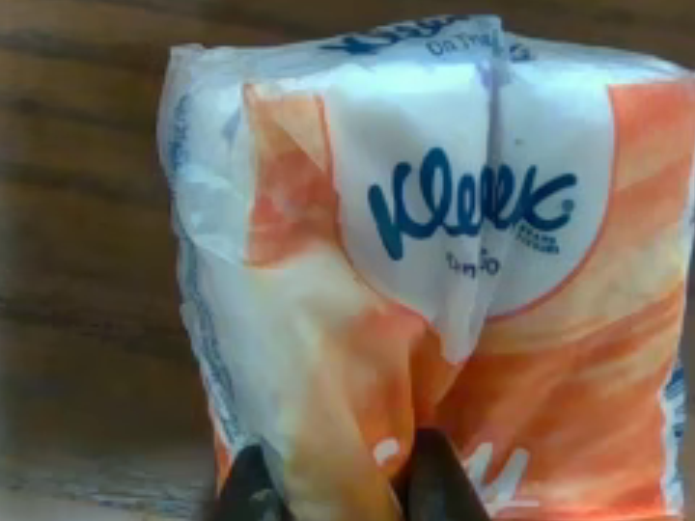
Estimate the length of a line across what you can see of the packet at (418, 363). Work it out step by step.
Real size ≈ 4.6 cm
Edge pixels: (201, 363), (679, 363)
Size in pixels = 679 - 201 = 478 px
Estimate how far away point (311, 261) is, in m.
0.08
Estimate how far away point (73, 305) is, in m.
0.10
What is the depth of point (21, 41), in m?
0.10
